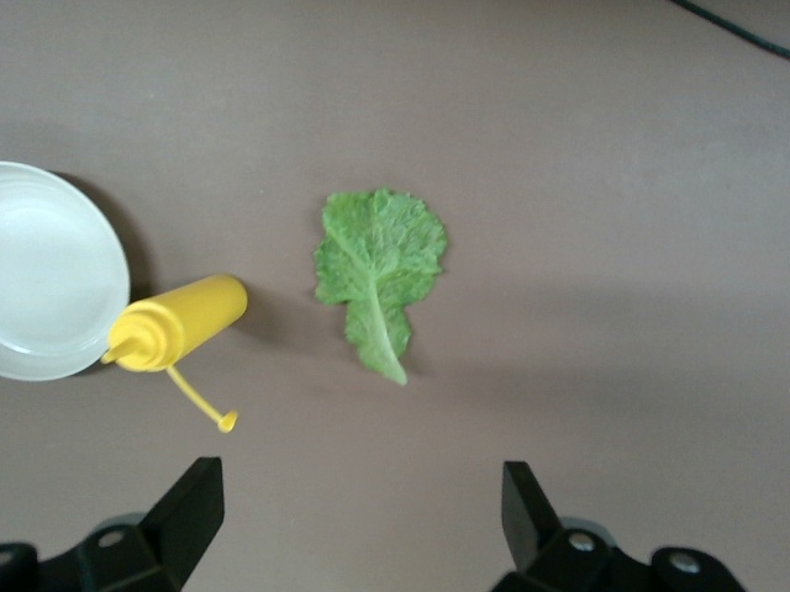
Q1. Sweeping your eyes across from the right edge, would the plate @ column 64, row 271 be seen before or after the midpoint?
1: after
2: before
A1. 1

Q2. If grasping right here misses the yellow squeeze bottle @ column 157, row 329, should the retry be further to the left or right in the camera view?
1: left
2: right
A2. 1

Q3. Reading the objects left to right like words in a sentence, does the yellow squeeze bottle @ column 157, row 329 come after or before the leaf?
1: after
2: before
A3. 2

